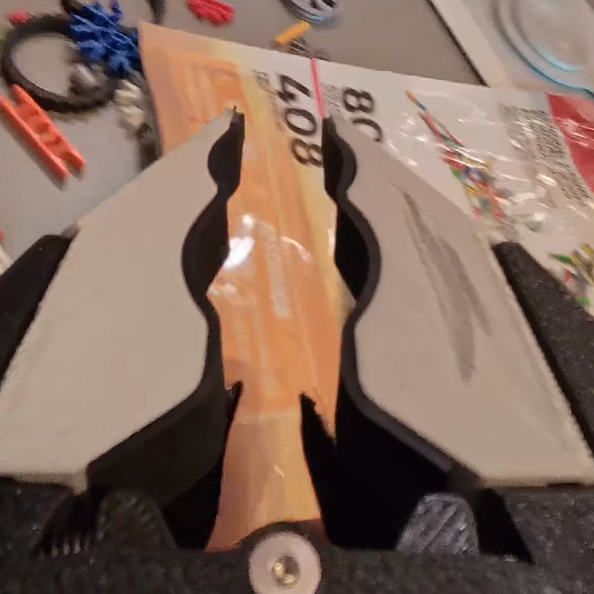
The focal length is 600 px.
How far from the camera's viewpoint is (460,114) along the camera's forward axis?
1.024ft

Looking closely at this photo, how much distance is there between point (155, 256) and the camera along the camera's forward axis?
0.301 feet

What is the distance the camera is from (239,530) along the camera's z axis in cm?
18.8

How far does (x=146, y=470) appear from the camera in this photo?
7.1 cm

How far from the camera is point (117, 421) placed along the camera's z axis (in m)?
0.071

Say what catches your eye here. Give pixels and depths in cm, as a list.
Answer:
- printed plastic bag [543,167]: 32.6 cm

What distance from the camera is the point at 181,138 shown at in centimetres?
21.3

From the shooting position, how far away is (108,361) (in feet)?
0.254

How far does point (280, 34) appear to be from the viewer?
28.0cm
